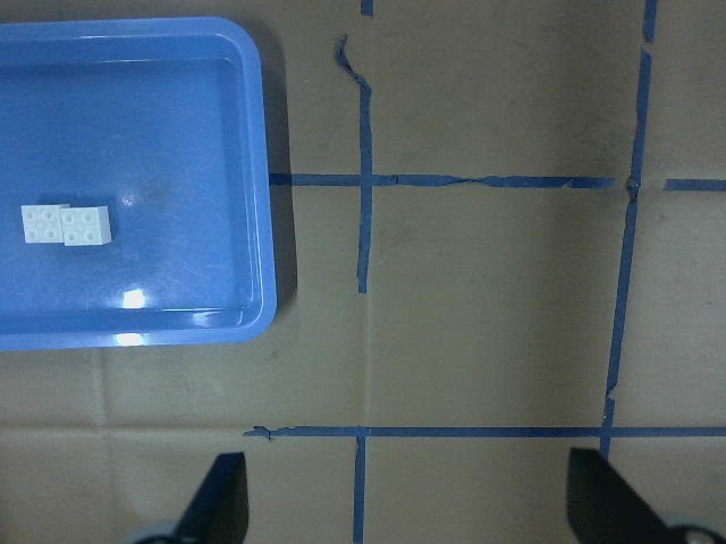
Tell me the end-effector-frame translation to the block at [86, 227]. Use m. 0.248 m to the left, 0.064 m up, 0.293 m forward
